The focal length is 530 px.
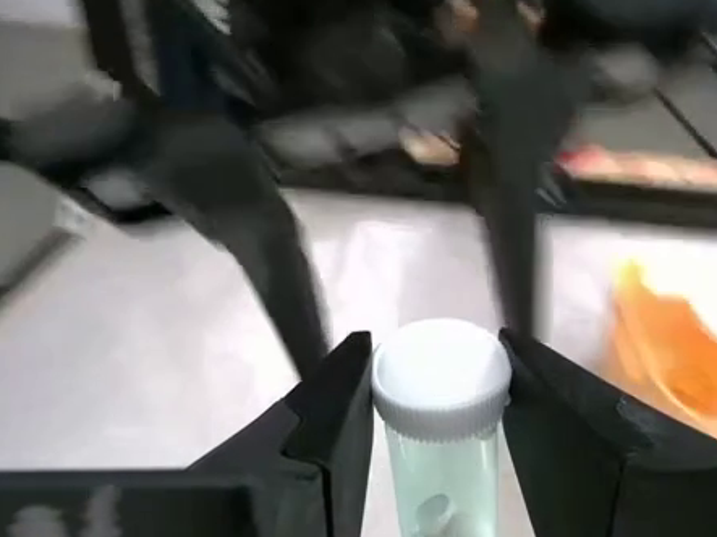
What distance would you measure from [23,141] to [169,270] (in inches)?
12.99

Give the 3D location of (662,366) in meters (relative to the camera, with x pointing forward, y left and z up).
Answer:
(0.361, -0.217, -0.070)

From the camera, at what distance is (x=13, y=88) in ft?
9.35

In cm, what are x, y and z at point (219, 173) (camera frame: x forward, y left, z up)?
(13.0, 3.3, 2.3)

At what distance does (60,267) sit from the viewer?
0.45m

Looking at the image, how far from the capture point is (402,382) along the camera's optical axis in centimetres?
9.5

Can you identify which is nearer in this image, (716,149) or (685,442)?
(685,442)

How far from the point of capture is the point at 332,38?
13.8 centimetres

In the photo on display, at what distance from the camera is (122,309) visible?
1.356 feet

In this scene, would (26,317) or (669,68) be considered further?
(26,317)

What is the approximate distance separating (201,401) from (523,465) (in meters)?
0.28

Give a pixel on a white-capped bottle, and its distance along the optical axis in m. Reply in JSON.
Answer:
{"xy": [439, 418], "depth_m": 0.090}

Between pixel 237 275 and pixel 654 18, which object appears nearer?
pixel 654 18

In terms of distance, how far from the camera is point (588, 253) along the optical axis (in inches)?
18.98

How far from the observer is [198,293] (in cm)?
42.8

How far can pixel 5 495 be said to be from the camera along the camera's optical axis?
3.7 cm

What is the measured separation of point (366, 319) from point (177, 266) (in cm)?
17.2

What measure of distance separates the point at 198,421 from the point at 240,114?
238 millimetres
